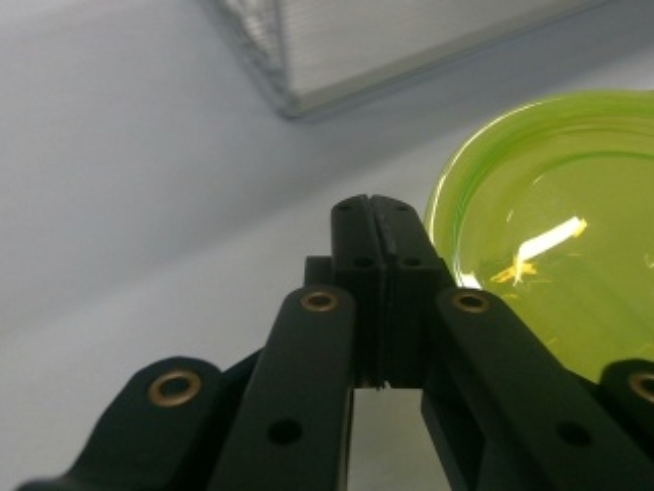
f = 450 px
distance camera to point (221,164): 0.190 m
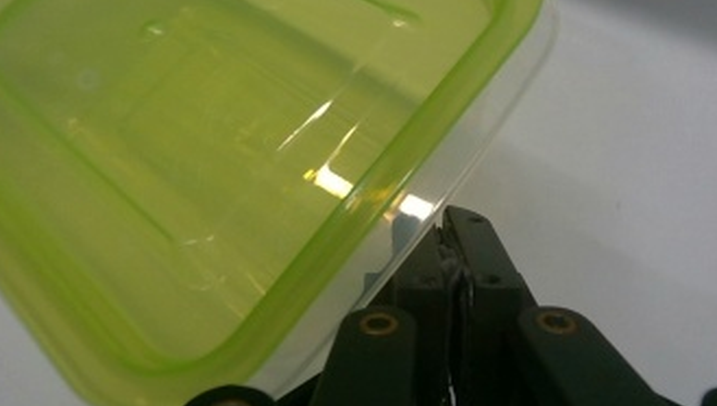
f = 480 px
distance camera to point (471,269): 0.079 m
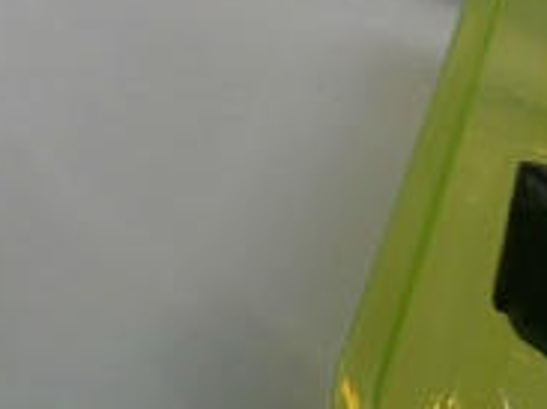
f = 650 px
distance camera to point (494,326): 0.179 m
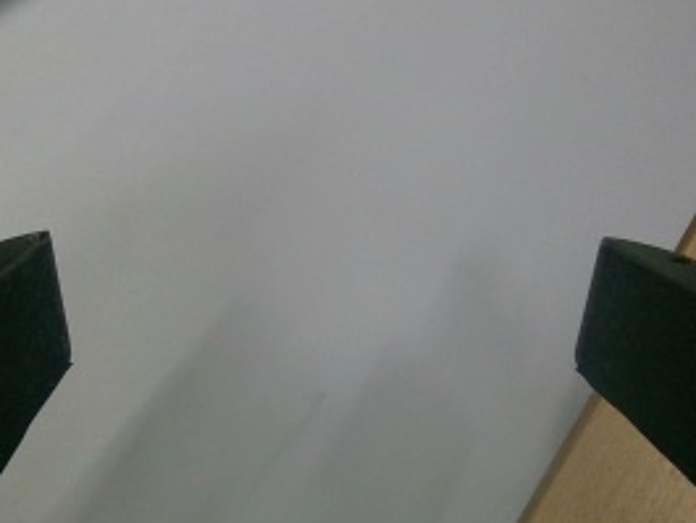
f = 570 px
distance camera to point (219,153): 0.156 m
